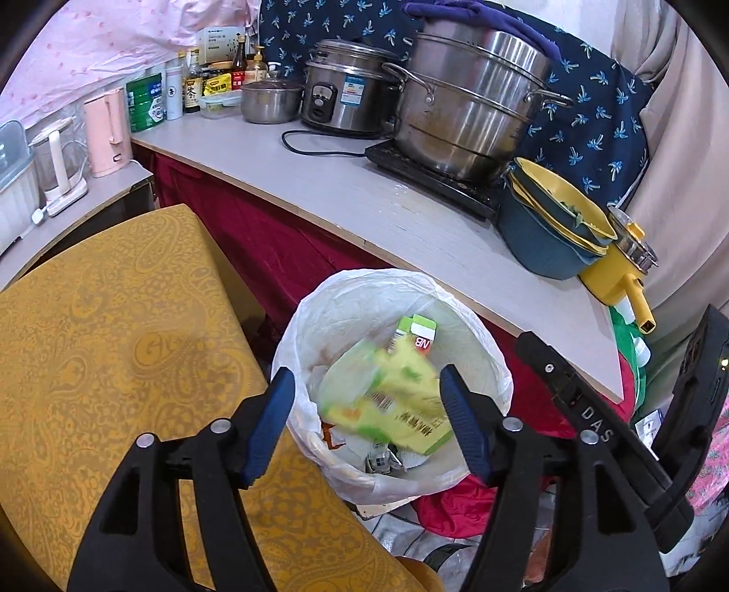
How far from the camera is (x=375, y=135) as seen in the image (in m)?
0.677

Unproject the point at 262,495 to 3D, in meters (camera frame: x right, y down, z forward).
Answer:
(-0.085, 0.165, 0.177)

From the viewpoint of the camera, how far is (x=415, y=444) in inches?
11.90

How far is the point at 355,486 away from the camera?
20.1 cm

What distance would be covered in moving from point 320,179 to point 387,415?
392 mm

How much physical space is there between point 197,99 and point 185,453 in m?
1.073

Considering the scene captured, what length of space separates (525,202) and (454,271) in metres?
0.173

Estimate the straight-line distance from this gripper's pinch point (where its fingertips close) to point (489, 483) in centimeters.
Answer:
8.0

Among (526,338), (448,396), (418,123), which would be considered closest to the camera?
(448,396)

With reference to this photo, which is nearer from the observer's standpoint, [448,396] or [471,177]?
[448,396]

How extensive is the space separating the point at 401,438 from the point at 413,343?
12.2 cm

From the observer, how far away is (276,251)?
0.640 metres

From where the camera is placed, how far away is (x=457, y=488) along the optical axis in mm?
630

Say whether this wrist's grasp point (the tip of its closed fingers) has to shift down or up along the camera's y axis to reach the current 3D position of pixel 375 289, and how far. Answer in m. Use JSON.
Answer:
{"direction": "up", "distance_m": 0.042}

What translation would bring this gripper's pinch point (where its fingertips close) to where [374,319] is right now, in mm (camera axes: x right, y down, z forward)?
(13, -1, 261)

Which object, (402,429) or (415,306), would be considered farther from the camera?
(415,306)

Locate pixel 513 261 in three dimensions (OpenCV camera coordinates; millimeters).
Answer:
(255, -58, 433)

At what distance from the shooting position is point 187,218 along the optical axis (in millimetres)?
375

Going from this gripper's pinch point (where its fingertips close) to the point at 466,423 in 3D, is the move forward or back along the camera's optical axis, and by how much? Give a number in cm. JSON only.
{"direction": "back", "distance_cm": 4.4}

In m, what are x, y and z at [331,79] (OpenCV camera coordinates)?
(-0.081, -0.520, 0.523)

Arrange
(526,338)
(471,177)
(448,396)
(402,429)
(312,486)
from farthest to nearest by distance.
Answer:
(471,177) > (402,429) > (312,486) > (526,338) > (448,396)

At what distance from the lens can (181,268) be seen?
0.308 m

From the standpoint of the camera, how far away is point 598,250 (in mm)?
327

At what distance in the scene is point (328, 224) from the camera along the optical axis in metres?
0.384

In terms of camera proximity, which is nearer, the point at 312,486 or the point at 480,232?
the point at 312,486

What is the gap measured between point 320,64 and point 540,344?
0.731 m
